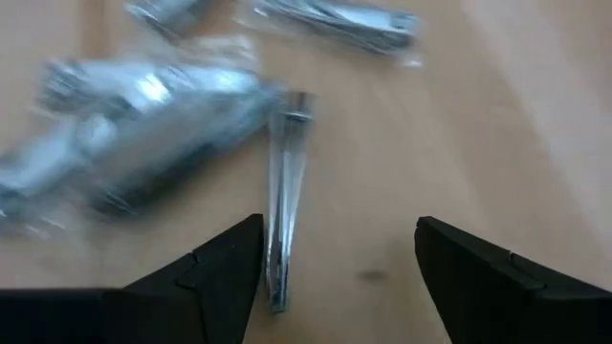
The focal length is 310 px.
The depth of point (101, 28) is 0.133 meters.
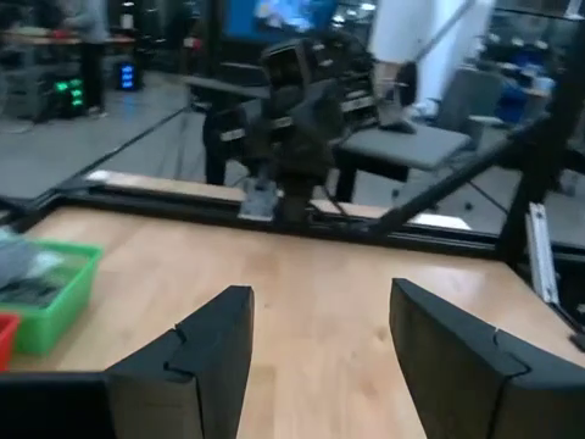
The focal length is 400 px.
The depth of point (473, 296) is 0.535 meters.
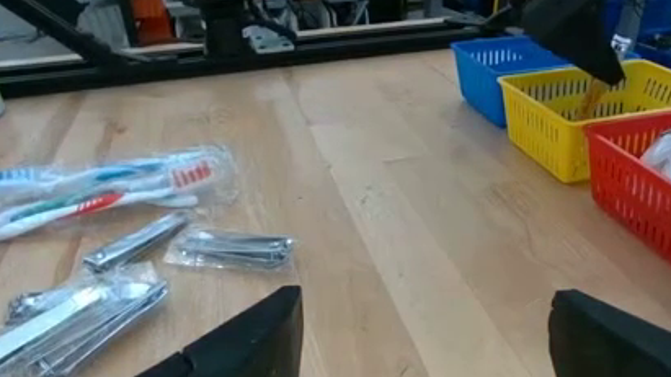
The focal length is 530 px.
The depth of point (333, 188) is 0.411 meters.
